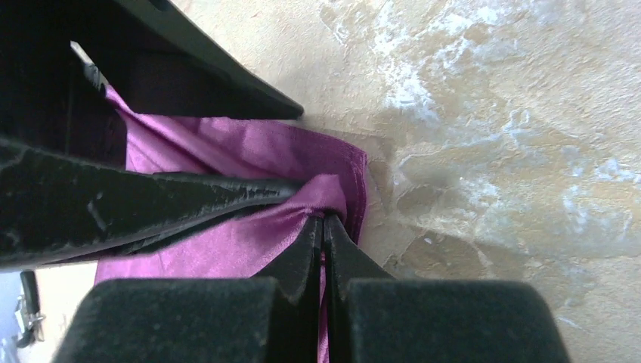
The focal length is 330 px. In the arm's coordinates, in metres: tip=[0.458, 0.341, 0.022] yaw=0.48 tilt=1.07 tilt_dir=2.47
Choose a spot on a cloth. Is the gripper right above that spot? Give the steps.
Cloth: at (221, 145)
Going straight down, the gripper lands at: (323, 220)
Offset right in the picture ≈ -0.072 m
Offset up in the picture ≈ 0.041 m
Picture right, in the arm's axes = (cos(yaw), sin(yaw)) = (cos(0.48), sin(0.48)) = (0.887, 0.462)
Picture up, in the arm's axes = (-sin(yaw), cos(yaw)) = (-0.462, 0.887)
Move = offset right * picture right + offset up * picture up = -0.072 * (0.887, 0.462) + 0.041 * (-0.462, 0.887) = (-0.083, 0.003) m
New position = tip + move = (0.458, 0.341) + (-0.083, 0.003) = (0.375, 0.344) m
Distance to move = sqrt((-0.083)^2 + 0.003^2) = 0.083 m
Lined up (within 0.02 m)? 0.083 >= 0.02, so no
